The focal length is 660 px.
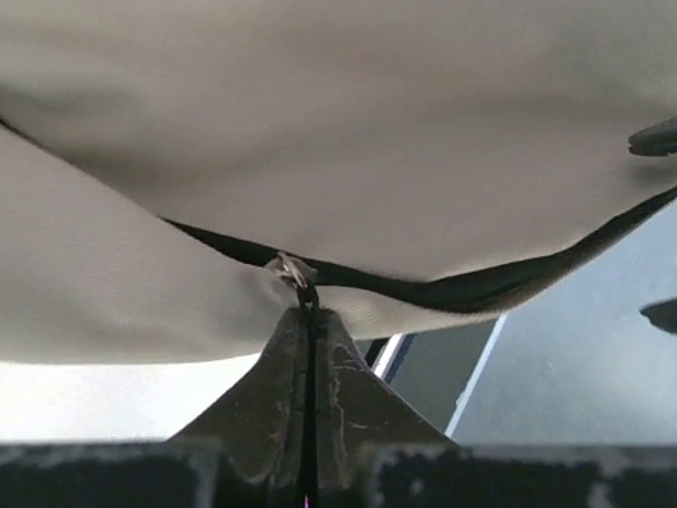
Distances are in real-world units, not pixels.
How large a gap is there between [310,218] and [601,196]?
0.269 feet

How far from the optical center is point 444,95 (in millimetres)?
188

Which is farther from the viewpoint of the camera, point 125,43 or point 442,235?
point 442,235

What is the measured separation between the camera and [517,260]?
17.8 cm

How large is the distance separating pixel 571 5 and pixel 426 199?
2.84 inches

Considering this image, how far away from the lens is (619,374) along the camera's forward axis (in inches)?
19.29

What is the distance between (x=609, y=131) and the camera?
200 mm

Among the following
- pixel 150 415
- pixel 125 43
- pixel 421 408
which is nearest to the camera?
pixel 125 43

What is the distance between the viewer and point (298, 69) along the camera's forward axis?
0.173 meters

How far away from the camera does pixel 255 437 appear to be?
0.258 feet

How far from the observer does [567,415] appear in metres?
0.449

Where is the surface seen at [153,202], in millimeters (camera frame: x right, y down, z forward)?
(-50, -14, 175)

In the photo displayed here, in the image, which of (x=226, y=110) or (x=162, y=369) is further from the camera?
(x=162, y=369)

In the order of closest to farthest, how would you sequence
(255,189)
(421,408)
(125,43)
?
(125,43)
(255,189)
(421,408)

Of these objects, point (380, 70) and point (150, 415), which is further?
point (150, 415)

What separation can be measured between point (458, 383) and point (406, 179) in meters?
0.200

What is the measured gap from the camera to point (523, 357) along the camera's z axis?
1.314 feet

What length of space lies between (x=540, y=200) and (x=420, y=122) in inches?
1.60

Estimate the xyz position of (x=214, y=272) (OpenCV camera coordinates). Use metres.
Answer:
(-0.030, 0.004, 0.159)

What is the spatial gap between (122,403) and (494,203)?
5.81 inches

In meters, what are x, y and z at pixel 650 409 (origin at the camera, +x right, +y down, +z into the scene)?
(0.254, 0.127, 0.541)

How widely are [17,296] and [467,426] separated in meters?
0.278

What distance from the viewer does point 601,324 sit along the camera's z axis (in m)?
0.458
